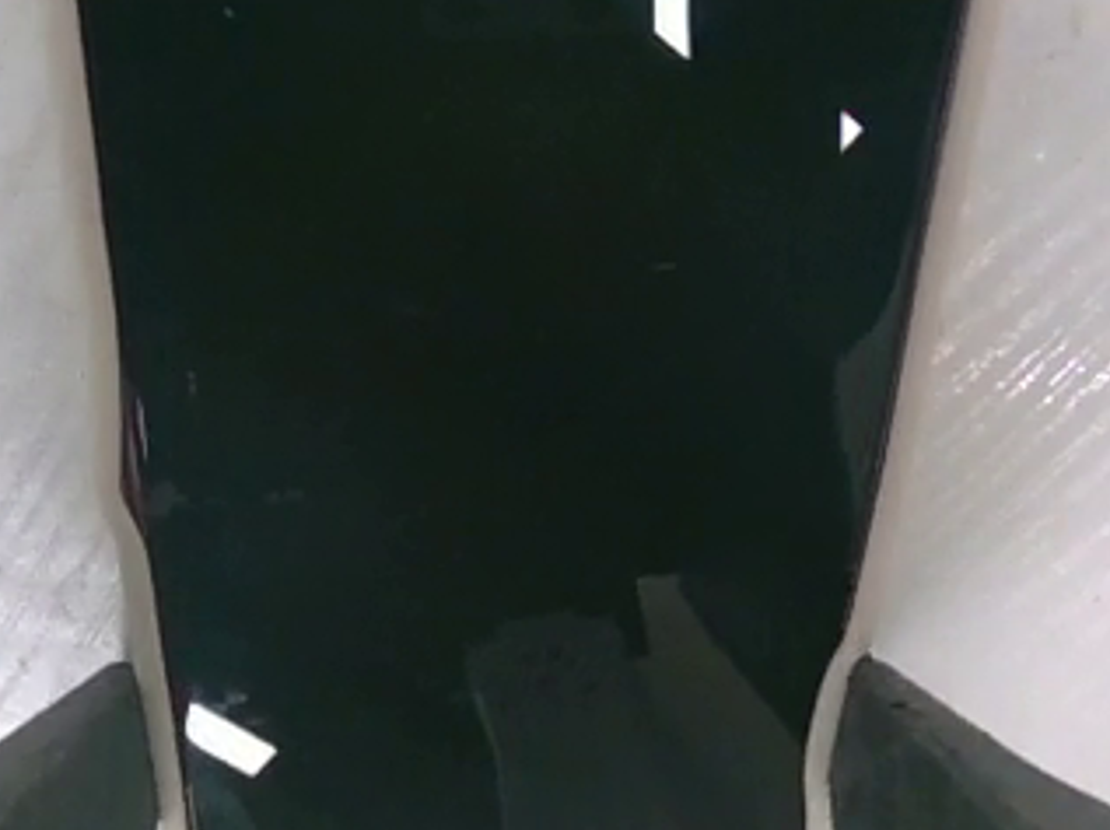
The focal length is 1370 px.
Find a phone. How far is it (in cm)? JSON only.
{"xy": [519, 78], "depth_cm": 11.2}
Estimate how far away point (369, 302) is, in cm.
12.0
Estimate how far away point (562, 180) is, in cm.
11.6
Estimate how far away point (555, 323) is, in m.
0.123
